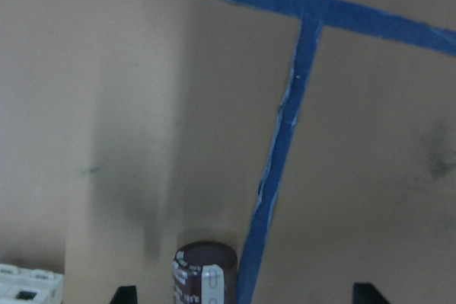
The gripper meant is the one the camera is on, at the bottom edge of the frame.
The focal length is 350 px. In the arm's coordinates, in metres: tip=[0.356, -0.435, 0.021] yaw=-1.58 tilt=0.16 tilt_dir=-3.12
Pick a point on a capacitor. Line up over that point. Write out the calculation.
Capacitor: pixel (205, 264)
Spot straight below the gripper: (240, 281)
Gap right in the picture ≈ -0.016 m
Gap up in the picture ≈ 0.011 m
Picture right, in the arm's axes = (cos(yaw), sin(yaw)) = (cos(-1.58), sin(-1.58)) = (-0.009, -1.000)
Picture up, in the arm's axes = (-sin(yaw), cos(yaw)) = (1.000, -0.009)
Move = gap right × picture right + gap up × picture up = -0.016 × (-0.009, -1.000) + 0.011 × (1.000, -0.009) = (0.011, 0.016) m
Goal = tip + move = (0.356, -0.435) + (0.011, 0.016) = (0.367, -0.419) m
Length of the move = √(0.011² + 0.016²) = 0.019 m
Lined up already (within 0.02 m)? 0.019 < 0.02, so yes
